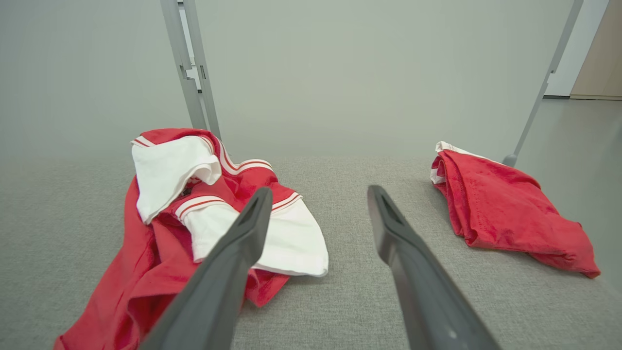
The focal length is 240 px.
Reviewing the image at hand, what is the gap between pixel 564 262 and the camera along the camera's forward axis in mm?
229

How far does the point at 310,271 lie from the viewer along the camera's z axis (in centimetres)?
21.1

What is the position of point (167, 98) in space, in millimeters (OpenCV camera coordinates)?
(-418, -225, 694)

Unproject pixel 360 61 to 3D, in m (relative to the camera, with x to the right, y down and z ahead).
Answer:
(0.134, -0.302, 0.638)

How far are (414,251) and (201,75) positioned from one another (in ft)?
2.43

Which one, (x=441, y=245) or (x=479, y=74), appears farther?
(x=479, y=74)

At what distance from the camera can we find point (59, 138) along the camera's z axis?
2.454 feet

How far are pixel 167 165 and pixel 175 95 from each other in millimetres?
524

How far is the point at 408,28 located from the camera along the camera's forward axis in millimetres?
596

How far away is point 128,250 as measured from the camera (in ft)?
0.69

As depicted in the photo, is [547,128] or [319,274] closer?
[319,274]

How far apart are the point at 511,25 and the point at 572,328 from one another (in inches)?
27.78

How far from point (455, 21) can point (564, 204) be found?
1448 mm

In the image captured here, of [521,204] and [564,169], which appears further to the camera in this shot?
[564,169]

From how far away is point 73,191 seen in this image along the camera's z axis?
0.35 meters

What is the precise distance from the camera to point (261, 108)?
2.322 feet

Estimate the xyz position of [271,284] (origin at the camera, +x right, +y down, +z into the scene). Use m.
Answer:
(-0.033, 0.093, 0.204)

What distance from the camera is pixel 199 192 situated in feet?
0.81

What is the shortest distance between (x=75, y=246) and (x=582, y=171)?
257.4 cm

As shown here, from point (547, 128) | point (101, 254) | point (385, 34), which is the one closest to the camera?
point (101, 254)

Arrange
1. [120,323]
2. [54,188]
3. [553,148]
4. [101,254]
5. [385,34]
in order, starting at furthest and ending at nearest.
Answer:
[553,148] → [385,34] → [54,188] → [101,254] → [120,323]

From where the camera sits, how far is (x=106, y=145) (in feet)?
2.50

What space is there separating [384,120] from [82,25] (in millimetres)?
854
